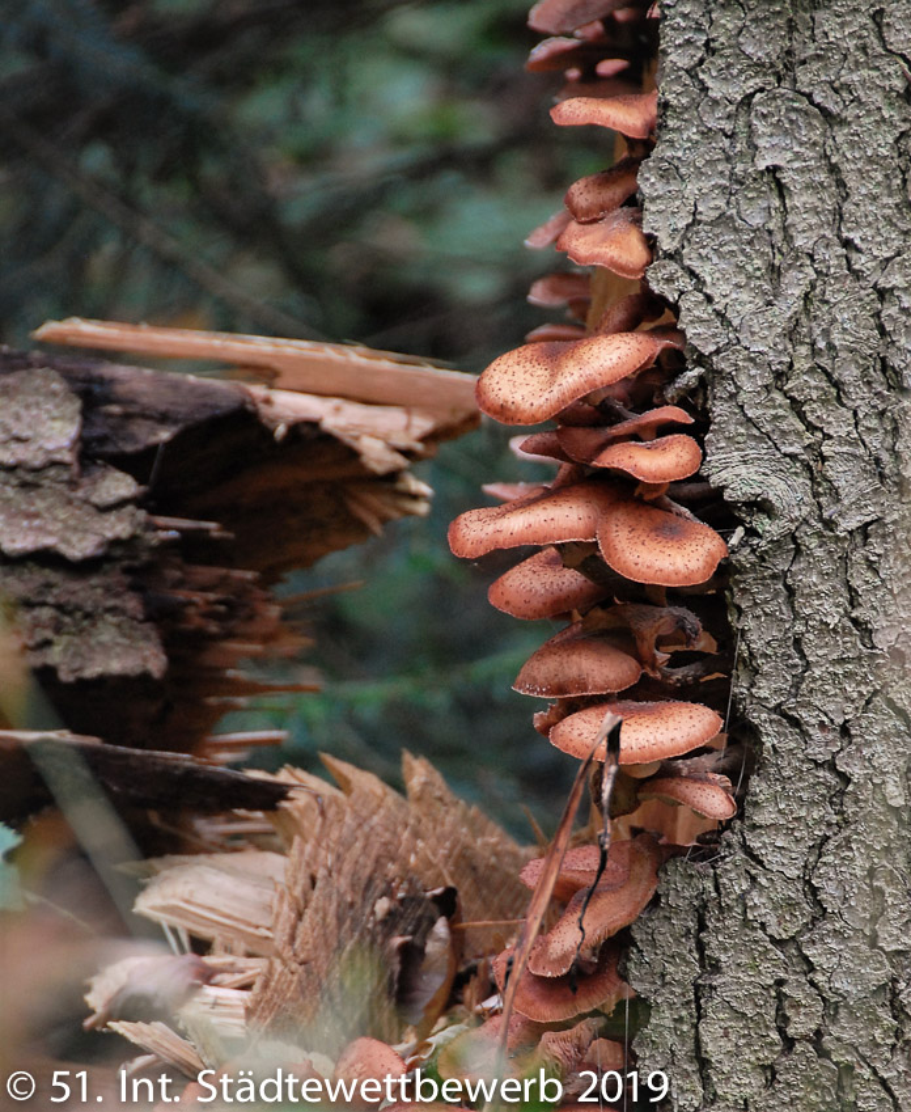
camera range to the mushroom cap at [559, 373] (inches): 20
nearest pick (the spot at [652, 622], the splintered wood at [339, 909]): spot at [652, 622]
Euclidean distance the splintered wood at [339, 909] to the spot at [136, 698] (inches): 6
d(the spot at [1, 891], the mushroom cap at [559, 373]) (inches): 14
